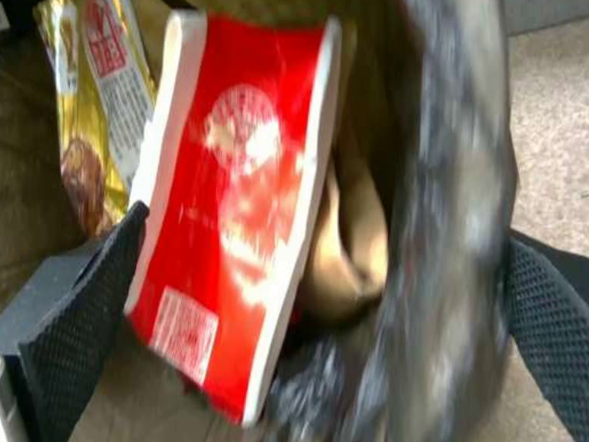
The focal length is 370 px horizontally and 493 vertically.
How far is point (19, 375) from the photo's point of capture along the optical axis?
6.4 cm

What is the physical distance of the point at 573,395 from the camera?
0.082 meters

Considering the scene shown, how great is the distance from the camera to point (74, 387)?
8.0 cm

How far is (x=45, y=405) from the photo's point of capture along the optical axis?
0.070 metres

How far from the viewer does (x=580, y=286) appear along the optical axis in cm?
8.1

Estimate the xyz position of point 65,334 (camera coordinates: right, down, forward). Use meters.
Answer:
(-0.048, 0.018, 0.075)

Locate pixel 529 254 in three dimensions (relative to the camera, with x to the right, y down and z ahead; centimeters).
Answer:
(5.8, 0.6, 9.3)

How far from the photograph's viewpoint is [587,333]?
0.250 ft

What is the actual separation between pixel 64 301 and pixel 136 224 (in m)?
0.036

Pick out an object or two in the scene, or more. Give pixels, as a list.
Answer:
- brown paper bag (347,253)
- yellow snack wrapper (95,131)
- cup (241,207)

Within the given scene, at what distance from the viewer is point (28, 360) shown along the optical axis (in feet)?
0.211

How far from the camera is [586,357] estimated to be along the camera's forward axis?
0.077 meters

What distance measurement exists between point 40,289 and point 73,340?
0.013m

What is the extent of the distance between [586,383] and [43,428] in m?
0.110
